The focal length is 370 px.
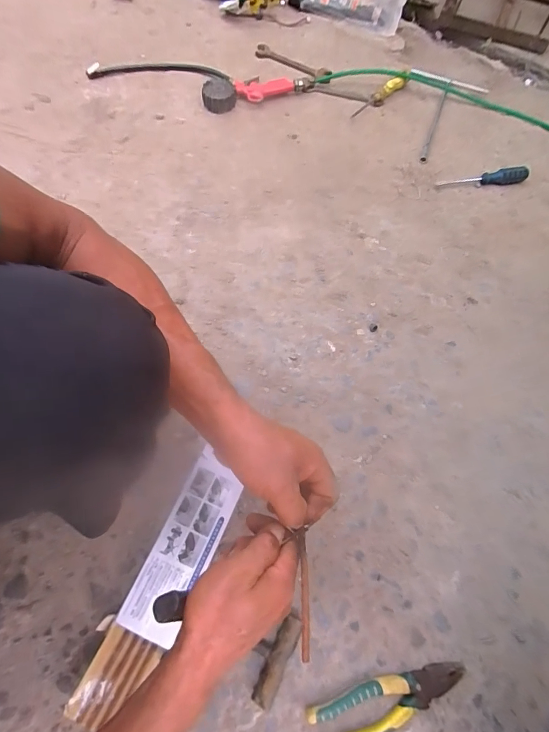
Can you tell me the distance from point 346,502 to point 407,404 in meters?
0.181

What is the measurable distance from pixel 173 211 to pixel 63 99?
0.447m

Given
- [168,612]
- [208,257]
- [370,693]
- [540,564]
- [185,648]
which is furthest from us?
[208,257]

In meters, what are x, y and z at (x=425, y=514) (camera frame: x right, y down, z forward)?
(0.216, 0.213, 0.532)

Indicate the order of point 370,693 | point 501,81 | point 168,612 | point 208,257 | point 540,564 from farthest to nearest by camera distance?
point 501,81 > point 208,257 > point 540,564 > point 370,693 > point 168,612

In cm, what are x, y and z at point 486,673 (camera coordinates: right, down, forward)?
(26.7, 38.7, 46.8)

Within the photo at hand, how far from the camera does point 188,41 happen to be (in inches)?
38.05

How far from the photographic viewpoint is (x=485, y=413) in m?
0.589

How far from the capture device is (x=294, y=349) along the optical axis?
0.624 m

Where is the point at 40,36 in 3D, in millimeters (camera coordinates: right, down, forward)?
(-579, -817, 923)

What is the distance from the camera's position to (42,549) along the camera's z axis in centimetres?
50.1

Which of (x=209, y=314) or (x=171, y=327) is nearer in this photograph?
(x=171, y=327)

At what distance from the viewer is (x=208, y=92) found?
0.819 m

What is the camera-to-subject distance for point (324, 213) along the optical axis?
74.4 centimetres

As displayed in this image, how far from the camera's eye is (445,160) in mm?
792

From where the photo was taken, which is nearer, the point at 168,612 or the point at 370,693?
the point at 168,612

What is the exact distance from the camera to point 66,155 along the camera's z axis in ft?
2.539

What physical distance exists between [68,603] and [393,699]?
42.0 centimetres

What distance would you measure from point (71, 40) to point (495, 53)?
1.087 metres

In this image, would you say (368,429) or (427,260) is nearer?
(368,429)

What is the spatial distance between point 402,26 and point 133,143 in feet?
2.548

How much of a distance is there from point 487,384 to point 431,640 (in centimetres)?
37.9

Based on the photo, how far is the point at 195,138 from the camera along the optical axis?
0.818 metres
